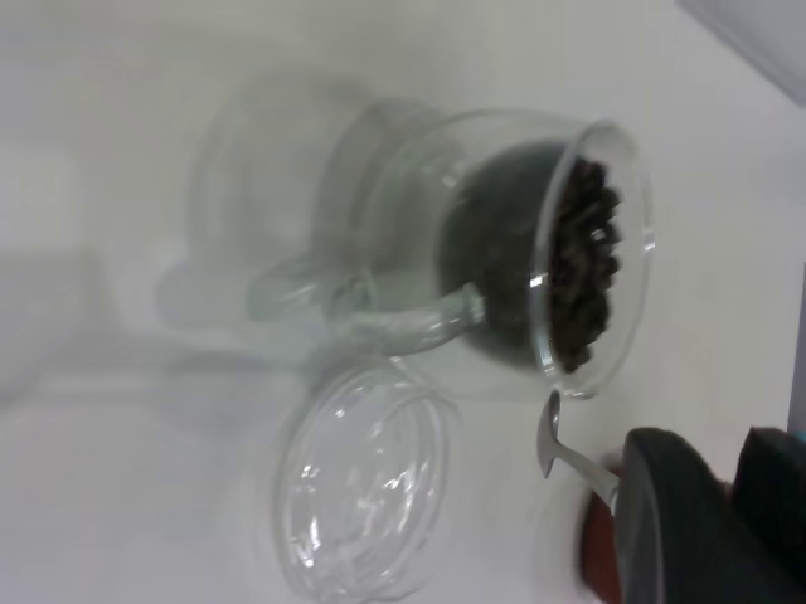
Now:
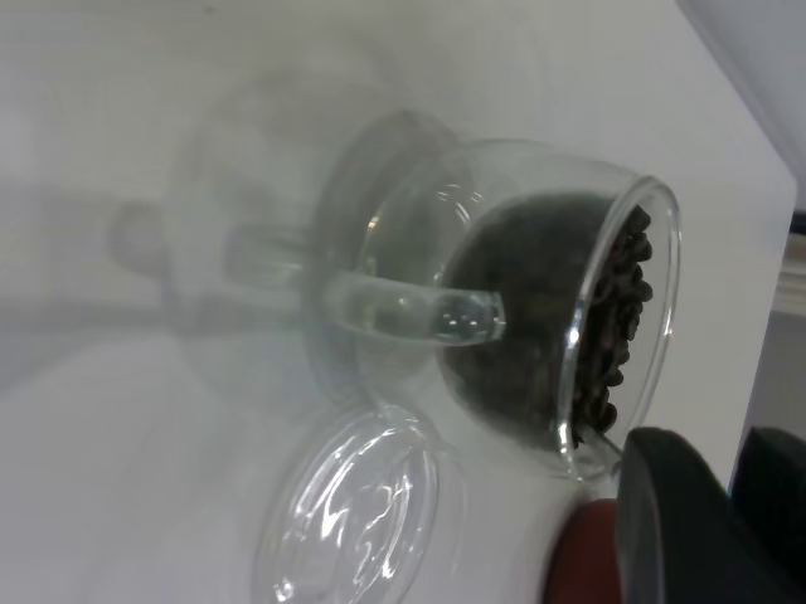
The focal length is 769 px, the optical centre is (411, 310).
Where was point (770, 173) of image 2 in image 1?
[777, 114]
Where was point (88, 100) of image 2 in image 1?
[40, 165]
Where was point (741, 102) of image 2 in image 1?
[727, 51]
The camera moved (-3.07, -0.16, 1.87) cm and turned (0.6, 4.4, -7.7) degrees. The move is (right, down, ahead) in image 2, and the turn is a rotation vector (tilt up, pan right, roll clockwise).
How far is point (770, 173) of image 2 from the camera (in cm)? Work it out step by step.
In image 1: (777, 114)
Lens distortion: small
Corrected for the turn = (777, 114) rotated by (-0.6, -4.4, 7.7) degrees = (728, 174)
Shift in x = 728 − 770 = -42 px
Pixels from centre = 728 − 411 = 317 px
Depth = (focal length × move right − pixels from centre × move ahead) ÷ shift = (769 × (-3.07) − 317 × 1.87) ÷ (-42) = (-2360.83 − 592.79) ÷ (-42) = -2953.62 ÷ (-42) = 70.3 cm
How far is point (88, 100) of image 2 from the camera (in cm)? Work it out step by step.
In image 1: (40, 165)
Lens distortion: small
Corrected for the turn = (40, 165) rotated by (-0.6, -4.4, 7.7) degrees = (-11, 113)
Shift in x = -11 − 88 = -99 px
Pixels from centre = -11 − 411 = -422 px
Depth = (focal length × move right − pixels from centre × move ahead) ÷ shift = (769 × (-3.07) − (-422) × 1.87) ÷ (-99) = (-2360.83 − (-789.14)) ÷ (-99) = -1571.69 ÷ (-99) = 15.9 cm
